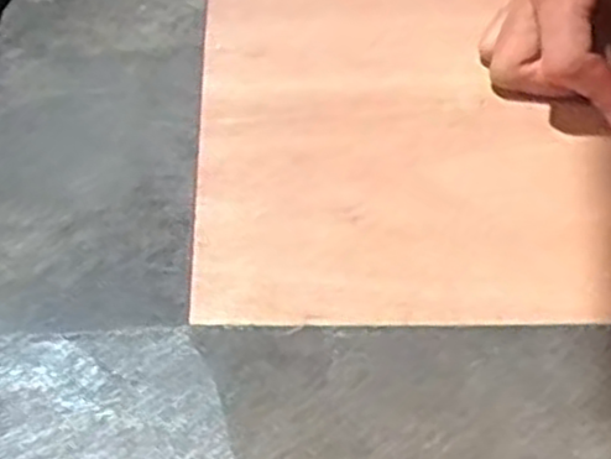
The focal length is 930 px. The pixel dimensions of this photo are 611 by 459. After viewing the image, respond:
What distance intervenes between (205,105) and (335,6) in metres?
0.11

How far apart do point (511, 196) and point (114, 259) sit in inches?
7.16

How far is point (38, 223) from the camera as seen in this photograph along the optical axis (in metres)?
0.41

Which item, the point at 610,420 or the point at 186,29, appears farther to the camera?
the point at 186,29

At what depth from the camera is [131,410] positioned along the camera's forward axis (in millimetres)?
344

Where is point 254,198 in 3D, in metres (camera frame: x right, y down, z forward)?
(-0.024, -0.014, 0.431)

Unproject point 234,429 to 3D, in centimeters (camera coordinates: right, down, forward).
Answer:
(-2.6, 7.3, 33.9)

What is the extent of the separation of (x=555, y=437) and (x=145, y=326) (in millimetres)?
161

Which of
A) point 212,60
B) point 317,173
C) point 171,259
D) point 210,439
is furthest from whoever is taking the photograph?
point 212,60

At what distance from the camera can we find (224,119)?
0.47 meters

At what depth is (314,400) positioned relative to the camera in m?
0.35

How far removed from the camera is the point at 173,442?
0.34m

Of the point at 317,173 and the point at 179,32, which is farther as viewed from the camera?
the point at 179,32

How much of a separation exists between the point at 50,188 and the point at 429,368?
19.4cm

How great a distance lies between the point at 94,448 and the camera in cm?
33.5

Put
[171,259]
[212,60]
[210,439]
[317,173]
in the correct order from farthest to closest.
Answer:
1. [212,60]
2. [317,173]
3. [171,259]
4. [210,439]

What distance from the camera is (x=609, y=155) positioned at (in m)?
0.45

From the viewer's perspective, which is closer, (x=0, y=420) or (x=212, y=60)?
(x=0, y=420)

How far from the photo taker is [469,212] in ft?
1.39

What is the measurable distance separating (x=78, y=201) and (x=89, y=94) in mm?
77

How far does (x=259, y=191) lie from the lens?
43.5 centimetres

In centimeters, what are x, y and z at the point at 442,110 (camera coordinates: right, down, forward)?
(6.8, -6.0, 47.2)

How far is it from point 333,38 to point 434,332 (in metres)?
0.21
